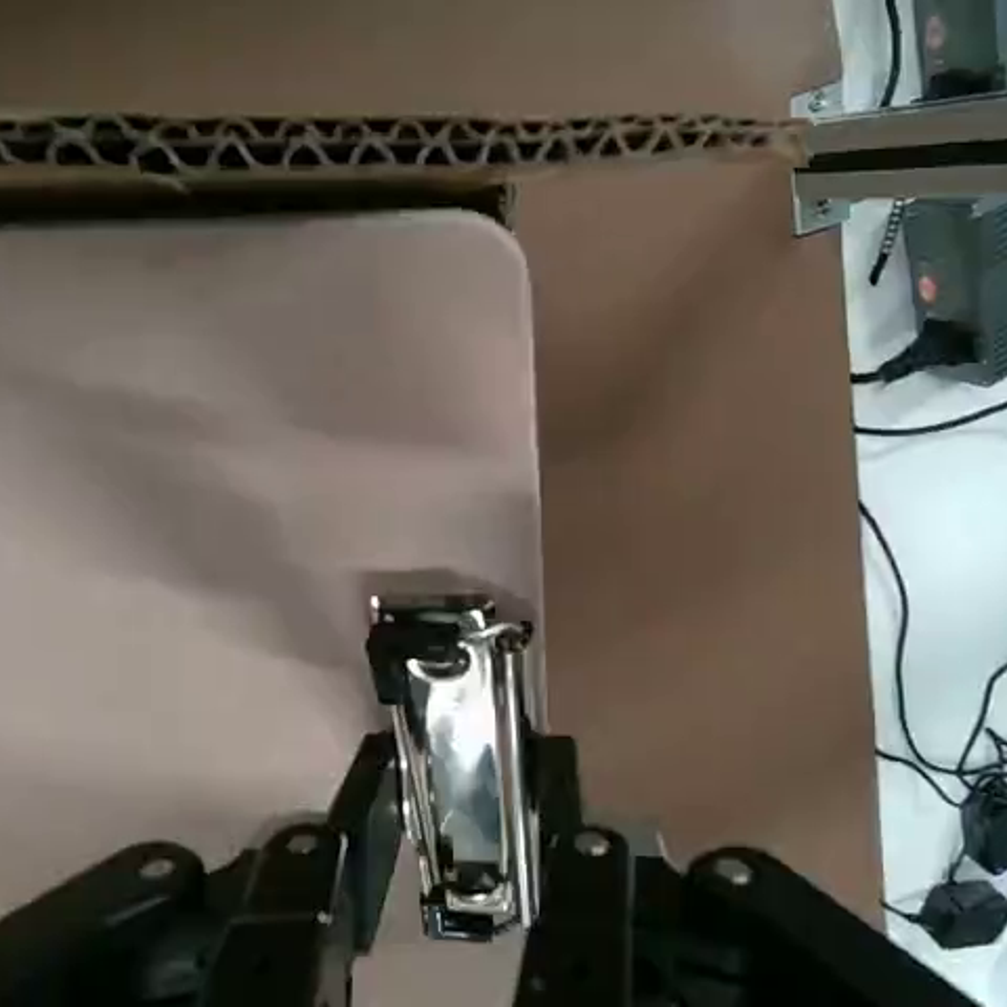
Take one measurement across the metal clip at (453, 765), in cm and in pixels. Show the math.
Actual span ≈ 6.6 cm
Edge pixels: (447, 596), (460, 937)
Apparent span = √((460 - 447)² + (937 - 596)²) = 341 px
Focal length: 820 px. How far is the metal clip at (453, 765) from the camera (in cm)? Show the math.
Depth = focal length × actual span / apparent span = 820 × 6.6 / 341 = 15.9 cm
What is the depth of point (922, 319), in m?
0.540
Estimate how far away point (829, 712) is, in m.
0.644
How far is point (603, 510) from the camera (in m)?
0.497
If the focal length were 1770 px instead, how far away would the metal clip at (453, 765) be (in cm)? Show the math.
Depth = focal length × actual span / apparent span = 1770 × 6.6 / 341 = 34.3 cm
